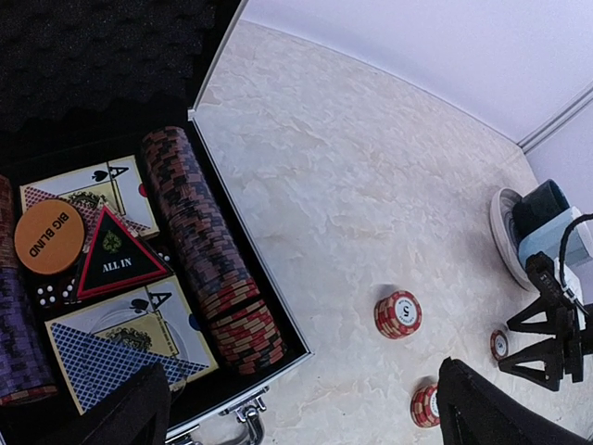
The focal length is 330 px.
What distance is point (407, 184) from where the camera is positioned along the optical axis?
1.259 feet

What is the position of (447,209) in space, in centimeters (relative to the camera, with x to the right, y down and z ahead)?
(19.8, -1.9, 40.2)

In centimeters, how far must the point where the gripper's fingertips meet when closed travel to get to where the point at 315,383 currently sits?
14.8

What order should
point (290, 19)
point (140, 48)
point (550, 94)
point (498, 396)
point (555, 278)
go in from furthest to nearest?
point (550, 94) > point (290, 19) > point (555, 278) > point (140, 48) > point (498, 396)

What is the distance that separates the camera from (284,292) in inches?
9.86

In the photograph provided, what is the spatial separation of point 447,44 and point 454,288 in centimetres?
44.0

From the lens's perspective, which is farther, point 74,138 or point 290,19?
point 290,19

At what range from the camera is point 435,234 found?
0.364 meters

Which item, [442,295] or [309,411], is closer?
[309,411]

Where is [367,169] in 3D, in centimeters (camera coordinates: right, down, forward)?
(7.9, -6.1, 36.3)

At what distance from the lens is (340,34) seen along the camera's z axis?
47.9 centimetres

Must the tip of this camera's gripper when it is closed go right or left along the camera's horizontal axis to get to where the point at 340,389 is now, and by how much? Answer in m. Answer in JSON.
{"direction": "right", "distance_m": 0.032}

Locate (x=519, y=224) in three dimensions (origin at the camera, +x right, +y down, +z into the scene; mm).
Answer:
(365, 2, 454)

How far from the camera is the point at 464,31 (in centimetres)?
46.4

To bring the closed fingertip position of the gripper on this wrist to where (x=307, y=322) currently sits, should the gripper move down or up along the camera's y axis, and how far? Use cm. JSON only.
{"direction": "down", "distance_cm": 2.6}

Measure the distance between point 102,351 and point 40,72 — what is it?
0.168 m

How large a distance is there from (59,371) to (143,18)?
20.5 cm

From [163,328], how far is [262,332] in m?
0.059

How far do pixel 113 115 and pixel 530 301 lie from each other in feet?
1.872

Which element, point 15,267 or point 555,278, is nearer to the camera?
point 15,267

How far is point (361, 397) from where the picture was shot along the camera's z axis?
23.4 centimetres

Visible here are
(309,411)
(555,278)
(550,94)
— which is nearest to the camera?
(309,411)

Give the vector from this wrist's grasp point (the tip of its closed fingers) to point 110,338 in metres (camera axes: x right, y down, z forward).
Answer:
(-0.108, 0.015, 0.063)

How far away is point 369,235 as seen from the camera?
0.316m

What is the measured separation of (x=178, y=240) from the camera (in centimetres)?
19.8

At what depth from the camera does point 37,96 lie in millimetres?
152

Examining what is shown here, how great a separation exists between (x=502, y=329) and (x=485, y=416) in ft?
1.203
